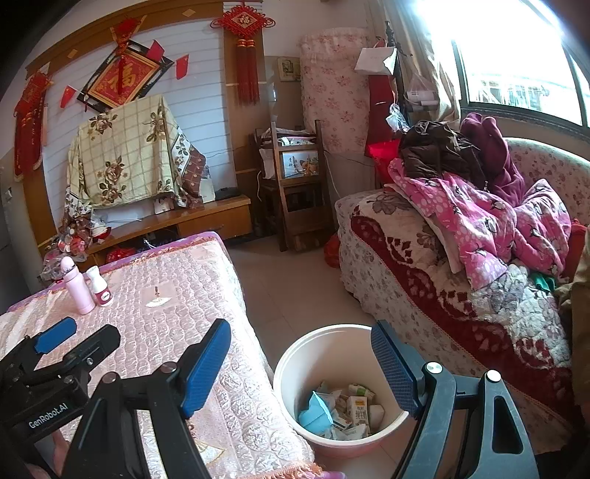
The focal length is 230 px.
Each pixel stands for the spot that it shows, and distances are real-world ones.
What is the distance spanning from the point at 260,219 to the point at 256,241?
191 mm

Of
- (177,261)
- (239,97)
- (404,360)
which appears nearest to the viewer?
(404,360)

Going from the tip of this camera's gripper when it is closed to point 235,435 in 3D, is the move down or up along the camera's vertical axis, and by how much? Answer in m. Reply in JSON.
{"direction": "down", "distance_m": 0.173}

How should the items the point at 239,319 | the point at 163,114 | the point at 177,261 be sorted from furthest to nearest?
the point at 163,114
the point at 177,261
the point at 239,319

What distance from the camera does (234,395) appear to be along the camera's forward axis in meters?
0.257

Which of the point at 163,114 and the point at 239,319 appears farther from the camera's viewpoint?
the point at 163,114

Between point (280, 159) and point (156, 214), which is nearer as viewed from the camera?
point (280, 159)

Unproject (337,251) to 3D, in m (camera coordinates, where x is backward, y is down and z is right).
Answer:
(-1.338, -0.047, 0.232)

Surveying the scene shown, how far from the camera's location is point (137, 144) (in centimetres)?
116.0

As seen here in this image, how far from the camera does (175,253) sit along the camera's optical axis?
70.7 cm

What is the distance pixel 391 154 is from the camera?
83.3 cm

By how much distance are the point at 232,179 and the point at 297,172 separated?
23.04 inches

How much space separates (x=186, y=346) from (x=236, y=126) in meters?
1.754

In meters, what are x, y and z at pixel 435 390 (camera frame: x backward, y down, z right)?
(-0.058, 0.045, 0.048)

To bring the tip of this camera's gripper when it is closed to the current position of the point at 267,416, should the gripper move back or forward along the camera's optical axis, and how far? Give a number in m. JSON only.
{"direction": "forward", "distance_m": 0.099}

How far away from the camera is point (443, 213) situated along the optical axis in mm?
525

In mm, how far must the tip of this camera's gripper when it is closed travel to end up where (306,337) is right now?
341

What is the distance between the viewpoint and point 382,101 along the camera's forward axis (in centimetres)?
107.0

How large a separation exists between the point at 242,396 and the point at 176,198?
1.633m

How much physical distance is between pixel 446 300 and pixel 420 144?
50.3 cm

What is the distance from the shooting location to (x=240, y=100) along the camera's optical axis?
1.459 meters

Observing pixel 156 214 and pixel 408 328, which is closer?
pixel 408 328

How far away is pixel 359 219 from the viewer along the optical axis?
30.32 inches

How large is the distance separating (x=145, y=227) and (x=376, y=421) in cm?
163.9

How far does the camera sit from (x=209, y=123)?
57.39 inches

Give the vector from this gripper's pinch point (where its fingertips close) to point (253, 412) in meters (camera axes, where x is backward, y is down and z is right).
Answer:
(-0.104, 0.155, -0.058)

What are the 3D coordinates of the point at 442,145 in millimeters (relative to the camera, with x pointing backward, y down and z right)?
(-559, -373, 469)
